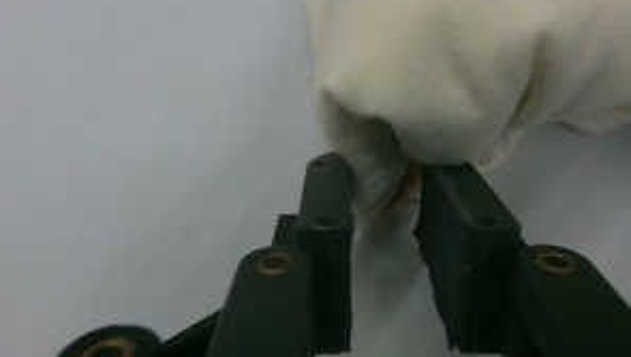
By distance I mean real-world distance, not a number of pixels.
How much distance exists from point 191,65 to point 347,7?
3.51 inches

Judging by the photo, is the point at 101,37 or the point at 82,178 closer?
the point at 82,178

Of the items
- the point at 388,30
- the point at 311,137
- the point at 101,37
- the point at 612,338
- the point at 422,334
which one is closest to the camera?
the point at 612,338

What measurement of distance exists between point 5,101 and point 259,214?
102mm

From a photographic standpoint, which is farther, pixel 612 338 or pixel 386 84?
pixel 386 84

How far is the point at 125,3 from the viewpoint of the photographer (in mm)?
169

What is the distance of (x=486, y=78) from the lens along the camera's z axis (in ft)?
0.236

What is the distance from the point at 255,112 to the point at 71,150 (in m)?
0.059

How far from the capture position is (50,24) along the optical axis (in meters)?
0.172

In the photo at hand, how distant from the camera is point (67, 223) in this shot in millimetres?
138

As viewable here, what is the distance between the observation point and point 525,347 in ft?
0.199

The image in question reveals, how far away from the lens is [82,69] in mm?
160

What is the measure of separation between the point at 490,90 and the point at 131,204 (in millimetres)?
104

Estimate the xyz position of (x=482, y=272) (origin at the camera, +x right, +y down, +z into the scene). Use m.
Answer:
(0.025, 0.014, 0.069)

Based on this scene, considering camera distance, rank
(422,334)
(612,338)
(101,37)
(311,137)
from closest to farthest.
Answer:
(612,338) < (422,334) < (311,137) < (101,37)

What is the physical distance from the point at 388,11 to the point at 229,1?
0.104 m

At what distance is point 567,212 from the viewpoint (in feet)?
0.361

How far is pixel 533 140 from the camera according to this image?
119 millimetres

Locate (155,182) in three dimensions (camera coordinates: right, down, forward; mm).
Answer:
(-46, 1, 137)

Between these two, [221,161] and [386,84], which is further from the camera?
[221,161]

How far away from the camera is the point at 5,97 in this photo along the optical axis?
16.2 centimetres

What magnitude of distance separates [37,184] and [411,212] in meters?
0.111

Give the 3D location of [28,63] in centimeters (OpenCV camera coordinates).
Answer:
(-9.9, -4.0, 16.6)
